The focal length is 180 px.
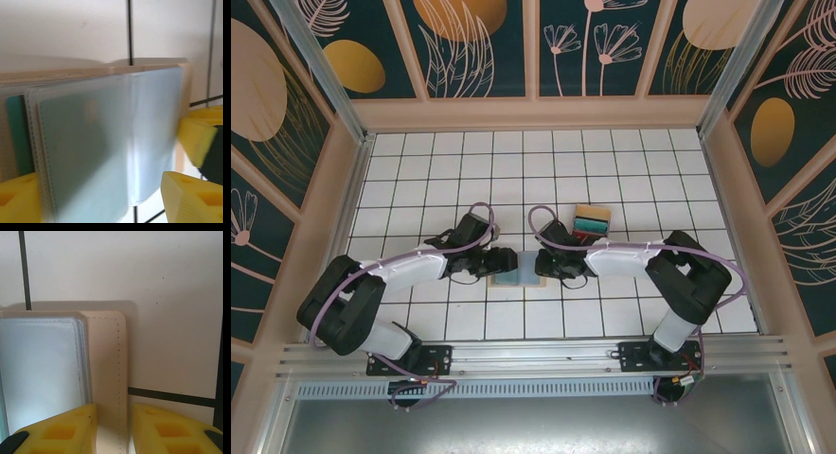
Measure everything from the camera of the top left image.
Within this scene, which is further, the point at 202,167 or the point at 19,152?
the point at 202,167

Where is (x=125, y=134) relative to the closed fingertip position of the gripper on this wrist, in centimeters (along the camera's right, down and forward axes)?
(1.1, -2.0, 2.3)

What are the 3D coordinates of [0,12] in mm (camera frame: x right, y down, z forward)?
(-49, -44, 79)

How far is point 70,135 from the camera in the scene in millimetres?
88

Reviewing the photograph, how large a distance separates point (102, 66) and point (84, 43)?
0.67 inches

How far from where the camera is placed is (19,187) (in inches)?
2.80

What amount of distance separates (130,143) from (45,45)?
0.08 m

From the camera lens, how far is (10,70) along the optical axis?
0.277ft

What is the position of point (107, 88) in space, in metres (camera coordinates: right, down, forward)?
(-0.002, -0.013, 0.100)

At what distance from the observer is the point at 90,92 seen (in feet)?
0.30

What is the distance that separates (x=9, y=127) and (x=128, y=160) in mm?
76

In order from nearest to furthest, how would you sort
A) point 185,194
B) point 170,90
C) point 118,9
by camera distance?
1. point 185,194
2. point 118,9
3. point 170,90

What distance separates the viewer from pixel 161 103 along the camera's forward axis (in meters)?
0.14

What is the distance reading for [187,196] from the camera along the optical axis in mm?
67

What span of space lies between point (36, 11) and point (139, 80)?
6.8cm

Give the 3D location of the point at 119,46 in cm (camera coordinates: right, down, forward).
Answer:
(0.5, -4.1, 11.7)

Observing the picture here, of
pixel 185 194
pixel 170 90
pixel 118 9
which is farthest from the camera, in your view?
pixel 170 90

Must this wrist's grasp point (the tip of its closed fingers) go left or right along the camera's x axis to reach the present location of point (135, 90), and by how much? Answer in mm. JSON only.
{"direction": "right", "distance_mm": 18}

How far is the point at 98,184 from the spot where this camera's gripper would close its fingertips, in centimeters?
1.4

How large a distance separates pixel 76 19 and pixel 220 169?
0.424ft

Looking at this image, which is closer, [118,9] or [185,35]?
[118,9]

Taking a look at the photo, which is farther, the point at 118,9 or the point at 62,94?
the point at 118,9

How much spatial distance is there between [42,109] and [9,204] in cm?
3.7

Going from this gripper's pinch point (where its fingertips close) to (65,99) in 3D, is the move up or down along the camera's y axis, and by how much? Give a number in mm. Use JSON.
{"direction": "up", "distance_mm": 40}

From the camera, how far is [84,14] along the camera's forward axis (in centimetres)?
10.0

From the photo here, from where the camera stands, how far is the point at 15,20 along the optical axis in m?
0.08

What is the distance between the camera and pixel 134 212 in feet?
0.51
